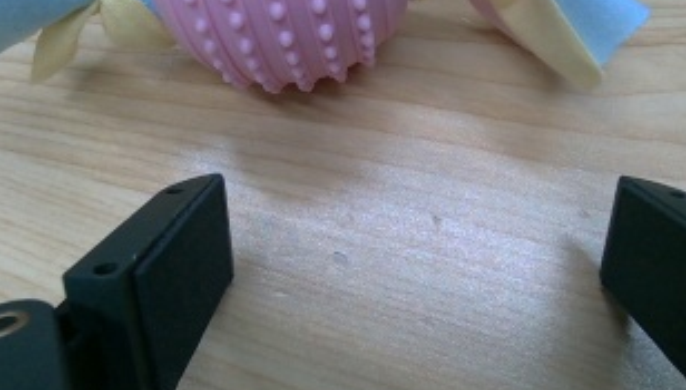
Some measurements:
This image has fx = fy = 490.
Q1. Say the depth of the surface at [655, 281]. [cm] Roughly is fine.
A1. Roughly 7 cm from the viewpoint.

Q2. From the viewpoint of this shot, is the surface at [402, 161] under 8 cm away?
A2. No

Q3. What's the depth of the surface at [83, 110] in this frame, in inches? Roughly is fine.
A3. About 5 in from the camera.

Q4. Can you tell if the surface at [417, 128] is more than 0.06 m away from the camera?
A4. Yes

